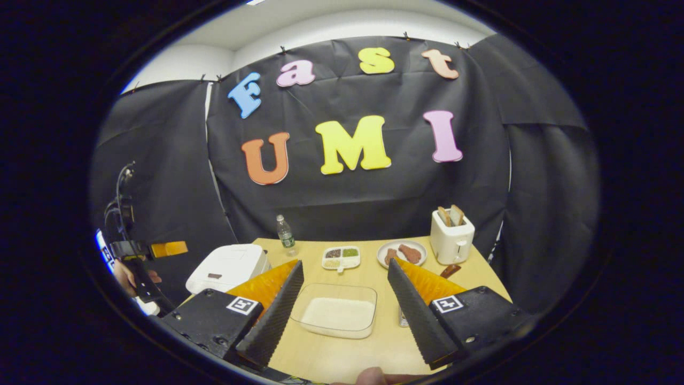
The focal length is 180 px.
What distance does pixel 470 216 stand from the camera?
0.792 m

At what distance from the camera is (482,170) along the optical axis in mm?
711

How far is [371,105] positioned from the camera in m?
0.756

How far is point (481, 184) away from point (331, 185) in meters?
0.858

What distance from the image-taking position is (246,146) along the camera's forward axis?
821 millimetres

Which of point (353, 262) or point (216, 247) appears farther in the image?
point (216, 247)

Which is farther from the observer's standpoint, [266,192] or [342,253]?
[266,192]

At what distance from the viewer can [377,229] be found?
90.3 centimetres

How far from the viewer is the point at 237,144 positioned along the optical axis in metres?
0.827

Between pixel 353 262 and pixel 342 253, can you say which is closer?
pixel 353 262

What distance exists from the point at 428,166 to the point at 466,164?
23.8 centimetres

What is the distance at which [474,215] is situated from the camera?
2.574 feet

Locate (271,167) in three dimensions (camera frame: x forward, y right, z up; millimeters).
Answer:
(868, -396, 178)

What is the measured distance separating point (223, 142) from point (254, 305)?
3.506 feet

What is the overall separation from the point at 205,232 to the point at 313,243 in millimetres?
672

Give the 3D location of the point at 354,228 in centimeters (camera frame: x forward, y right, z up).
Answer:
(91.5, 6.0, -19.8)

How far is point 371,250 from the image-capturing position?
2.395ft
